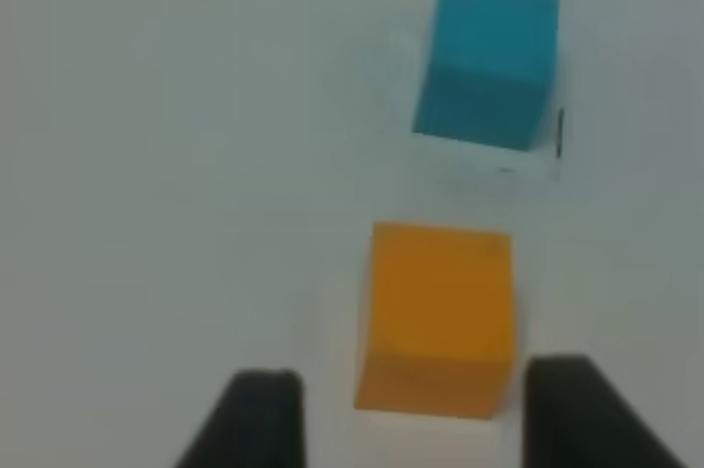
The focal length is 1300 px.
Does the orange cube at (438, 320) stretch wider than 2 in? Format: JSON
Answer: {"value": false}
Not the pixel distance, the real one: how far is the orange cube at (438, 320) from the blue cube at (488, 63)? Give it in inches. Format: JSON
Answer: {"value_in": 3.7}
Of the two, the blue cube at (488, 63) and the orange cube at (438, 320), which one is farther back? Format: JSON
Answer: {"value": "blue cube"}
